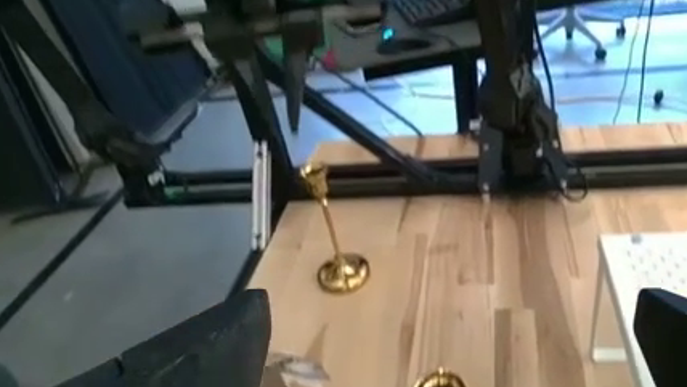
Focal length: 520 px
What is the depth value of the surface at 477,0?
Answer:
Estimated at 23.6 in.
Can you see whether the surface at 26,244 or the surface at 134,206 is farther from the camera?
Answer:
The surface at 26,244, it's more distant.
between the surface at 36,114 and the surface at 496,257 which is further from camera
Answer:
The more distant is the surface at 36,114.
